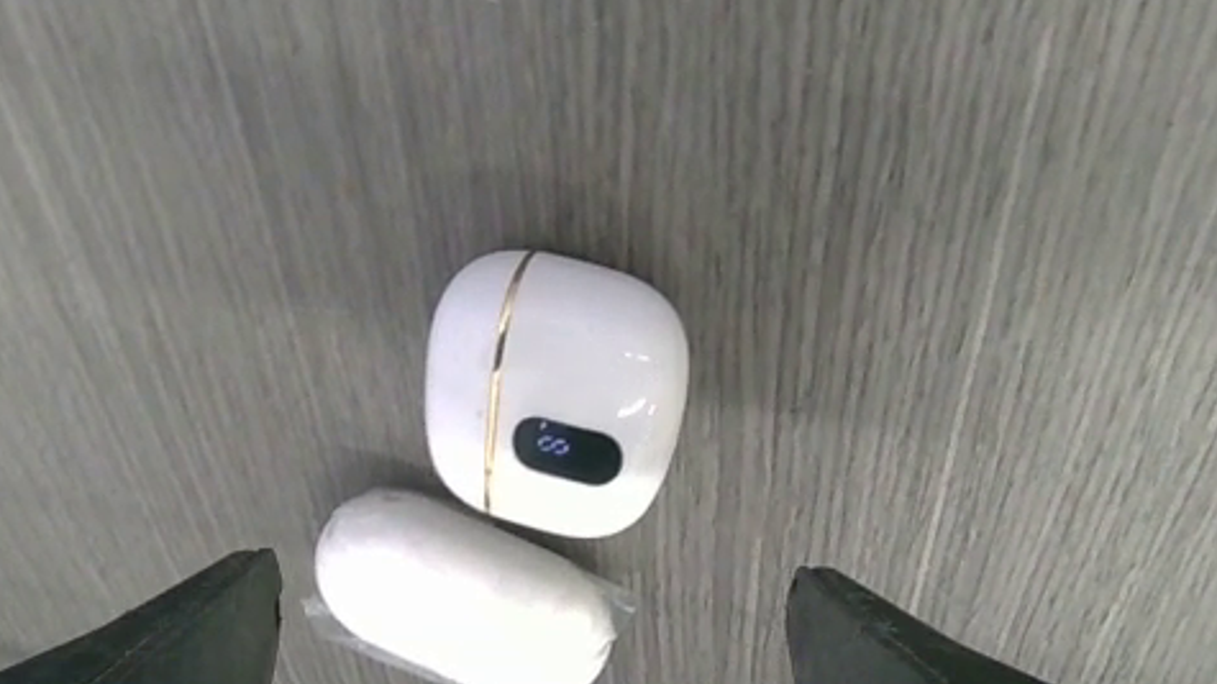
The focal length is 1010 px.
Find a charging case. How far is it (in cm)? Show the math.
Location: (554, 354)
Opposite edges: (428, 362), (679, 425)
Size in pixels = sqrt((679 - 428)^2 + (425 - 362)^2) = 259 px
Actual size: about 4.3 cm
Distance from the camera = focal length * actual size / size in pixels = 1010 * 4.3 / 259 = 16.8 cm
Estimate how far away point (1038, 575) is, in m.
0.19
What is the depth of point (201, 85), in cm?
17.1
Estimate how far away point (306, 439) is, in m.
0.22
